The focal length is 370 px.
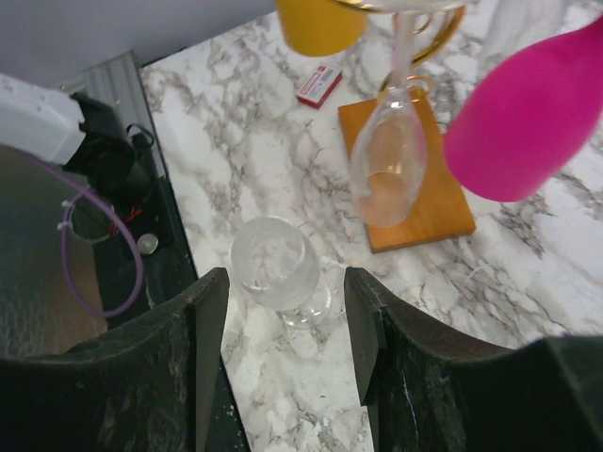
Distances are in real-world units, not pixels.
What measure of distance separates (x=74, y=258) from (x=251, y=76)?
37.0cm

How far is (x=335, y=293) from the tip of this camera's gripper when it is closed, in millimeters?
293

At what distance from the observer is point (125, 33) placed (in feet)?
2.027

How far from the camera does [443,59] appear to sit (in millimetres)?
539

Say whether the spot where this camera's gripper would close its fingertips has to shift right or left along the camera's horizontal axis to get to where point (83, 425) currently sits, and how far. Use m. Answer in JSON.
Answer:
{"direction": "left", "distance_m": 0.025}

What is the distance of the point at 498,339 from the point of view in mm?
388

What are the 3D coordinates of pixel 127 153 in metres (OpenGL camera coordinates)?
(-0.204, 0.085, -0.427)

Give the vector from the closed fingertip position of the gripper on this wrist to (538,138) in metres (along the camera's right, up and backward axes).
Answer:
(0.146, 0.071, -0.068)

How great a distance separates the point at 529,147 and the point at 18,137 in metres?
0.432

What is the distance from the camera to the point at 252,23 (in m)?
0.630

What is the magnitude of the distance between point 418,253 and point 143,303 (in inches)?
13.44

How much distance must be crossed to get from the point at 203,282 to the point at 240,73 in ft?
1.764

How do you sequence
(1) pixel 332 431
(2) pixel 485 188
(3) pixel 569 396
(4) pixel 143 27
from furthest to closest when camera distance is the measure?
(4) pixel 143 27 → (1) pixel 332 431 → (2) pixel 485 188 → (3) pixel 569 396

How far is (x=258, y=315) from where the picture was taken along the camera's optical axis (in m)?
0.436

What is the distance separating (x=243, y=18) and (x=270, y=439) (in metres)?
0.667

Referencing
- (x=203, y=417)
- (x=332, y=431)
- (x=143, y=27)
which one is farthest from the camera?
(x=143, y=27)

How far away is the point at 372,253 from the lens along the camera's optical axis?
443mm

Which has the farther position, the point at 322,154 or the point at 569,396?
the point at 322,154

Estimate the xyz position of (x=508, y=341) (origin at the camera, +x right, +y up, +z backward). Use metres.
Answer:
(0.215, -0.119, -0.386)

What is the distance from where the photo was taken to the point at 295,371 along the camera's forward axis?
407 mm

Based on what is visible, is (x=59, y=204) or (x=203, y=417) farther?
(x=59, y=204)

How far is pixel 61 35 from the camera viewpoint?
583mm

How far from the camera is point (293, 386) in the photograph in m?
0.401

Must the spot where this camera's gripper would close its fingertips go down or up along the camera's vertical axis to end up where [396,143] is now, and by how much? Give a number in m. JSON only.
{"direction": "up", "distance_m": 0.073}

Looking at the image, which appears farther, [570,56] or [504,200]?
[504,200]

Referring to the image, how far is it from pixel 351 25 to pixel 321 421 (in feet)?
1.259

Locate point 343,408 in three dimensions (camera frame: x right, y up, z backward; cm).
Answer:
(4.2, -18.9, -38.6)
